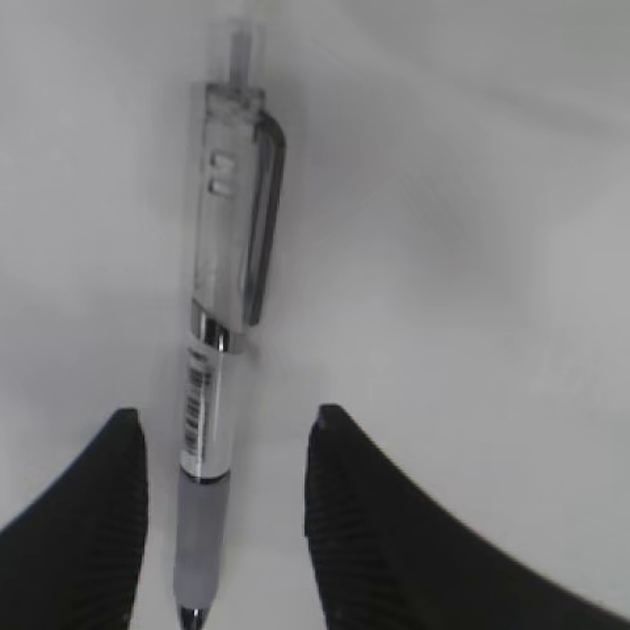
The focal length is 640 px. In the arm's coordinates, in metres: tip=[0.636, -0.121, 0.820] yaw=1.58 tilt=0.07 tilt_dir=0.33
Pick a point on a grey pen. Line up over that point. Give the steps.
Grey pen: at (243, 160)
Spot straight below the gripper: (220, 380)
Offset right in the image ≈ 0.004 m
Offset up in the image ≈ 0.045 m
Image right, in the arm's axes = (cos(yaw), sin(yaw)) = (cos(1.58), sin(1.58)) = (-0.009, 1.000)
Image up, in the arm's axes = (-sin(yaw), cos(yaw)) = (-1.000, -0.009)
Move = offset right × image right + offset up × image up = 0.004 × (-0.009, 1.000) + 0.045 × (-1.000, -0.009) = (-0.045, 0.004) m
Target = tip + move = (0.636, -0.121) + (-0.045, 0.004) = (0.591, -0.117) m
Length of the move = √((-0.045)² + 0.004²) = 0.045 m
Lined up before the move (within 0.02 m)? 0.045 ≥ 0.02, so no
